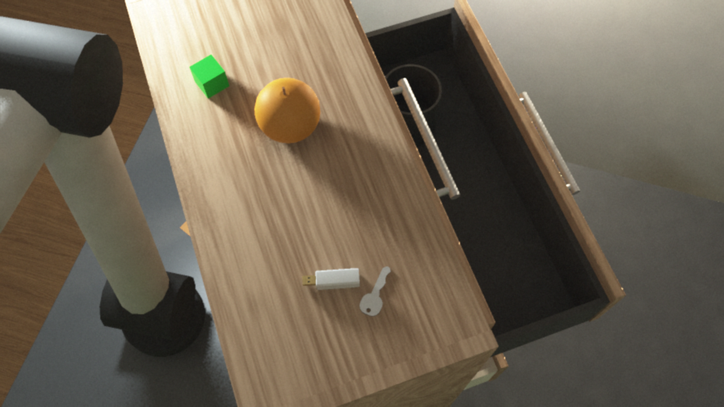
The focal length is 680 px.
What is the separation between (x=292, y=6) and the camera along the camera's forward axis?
744 mm

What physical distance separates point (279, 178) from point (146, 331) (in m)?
0.561

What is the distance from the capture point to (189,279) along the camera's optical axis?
3.696 ft

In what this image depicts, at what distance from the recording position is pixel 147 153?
136.1 centimetres

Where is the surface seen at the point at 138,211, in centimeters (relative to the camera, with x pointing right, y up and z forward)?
(-30.0, -1.0, 91.6)

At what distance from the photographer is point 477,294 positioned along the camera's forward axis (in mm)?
627

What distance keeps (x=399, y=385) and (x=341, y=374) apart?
5.2cm

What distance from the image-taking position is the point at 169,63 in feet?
2.338

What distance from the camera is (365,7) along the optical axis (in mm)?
1488

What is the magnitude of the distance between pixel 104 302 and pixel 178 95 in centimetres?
51.7

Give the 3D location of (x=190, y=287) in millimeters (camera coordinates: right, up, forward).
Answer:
(-287, -141, 1140)

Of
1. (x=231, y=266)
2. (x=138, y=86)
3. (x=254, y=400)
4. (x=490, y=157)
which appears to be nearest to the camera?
(x=254, y=400)

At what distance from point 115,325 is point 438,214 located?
682 mm

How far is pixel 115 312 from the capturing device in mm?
1080

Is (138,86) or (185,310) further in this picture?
(138,86)

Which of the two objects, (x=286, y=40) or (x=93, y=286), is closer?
(x=286, y=40)

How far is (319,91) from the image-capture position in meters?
0.698
